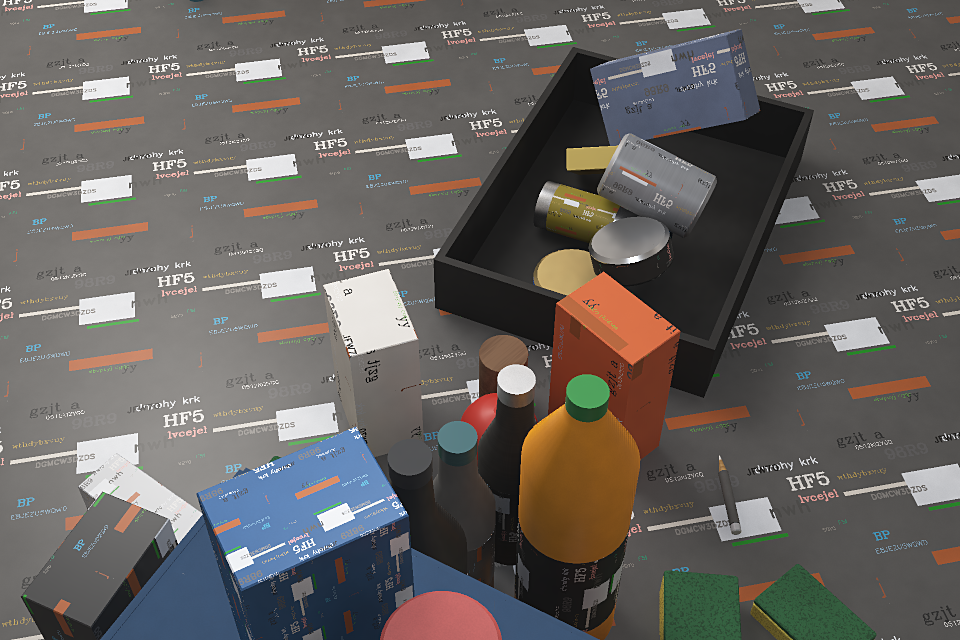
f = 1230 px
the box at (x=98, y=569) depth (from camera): 0.91 metres
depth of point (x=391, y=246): 1.38 metres
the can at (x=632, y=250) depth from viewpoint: 1.25 metres
